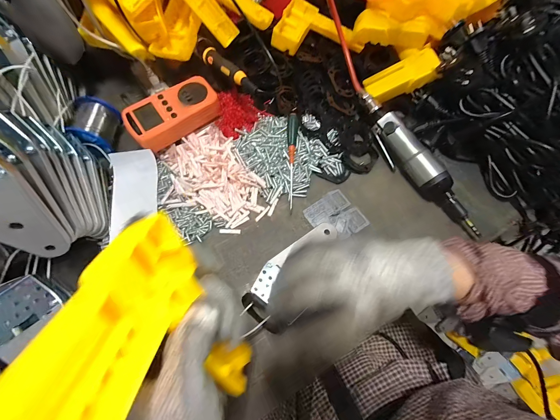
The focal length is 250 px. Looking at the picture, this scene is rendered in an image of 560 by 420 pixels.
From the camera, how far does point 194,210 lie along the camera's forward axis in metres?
0.35

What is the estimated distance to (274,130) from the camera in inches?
15.43

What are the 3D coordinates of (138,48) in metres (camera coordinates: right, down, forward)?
(-0.191, -0.218, 0.340)

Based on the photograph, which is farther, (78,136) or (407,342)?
(407,342)

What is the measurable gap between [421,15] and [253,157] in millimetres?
351

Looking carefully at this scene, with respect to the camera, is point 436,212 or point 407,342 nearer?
point 436,212

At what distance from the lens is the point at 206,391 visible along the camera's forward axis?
0.14m

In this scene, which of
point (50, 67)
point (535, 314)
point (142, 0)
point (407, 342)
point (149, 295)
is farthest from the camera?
point (407, 342)

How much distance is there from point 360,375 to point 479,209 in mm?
319

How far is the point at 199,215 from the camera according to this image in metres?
0.35

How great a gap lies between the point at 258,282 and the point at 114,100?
0.40 meters

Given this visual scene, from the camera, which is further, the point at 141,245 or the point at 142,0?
the point at 142,0

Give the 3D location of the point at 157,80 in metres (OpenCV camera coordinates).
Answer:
(-0.191, -0.202, 0.393)

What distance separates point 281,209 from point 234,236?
0.251ft

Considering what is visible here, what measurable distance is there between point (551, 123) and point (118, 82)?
668 mm

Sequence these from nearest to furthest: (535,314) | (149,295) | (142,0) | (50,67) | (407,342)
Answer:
(149,295)
(535,314)
(142,0)
(50,67)
(407,342)

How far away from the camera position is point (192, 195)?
35.6 centimetres

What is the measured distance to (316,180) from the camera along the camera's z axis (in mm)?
384

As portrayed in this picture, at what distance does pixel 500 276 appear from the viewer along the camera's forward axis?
0.776 feet

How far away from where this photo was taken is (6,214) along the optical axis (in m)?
0.22

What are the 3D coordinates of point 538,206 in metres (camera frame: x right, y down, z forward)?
(0.371, -0.005, 0.361)

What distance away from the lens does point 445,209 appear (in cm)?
36.6

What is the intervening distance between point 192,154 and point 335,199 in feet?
0.72
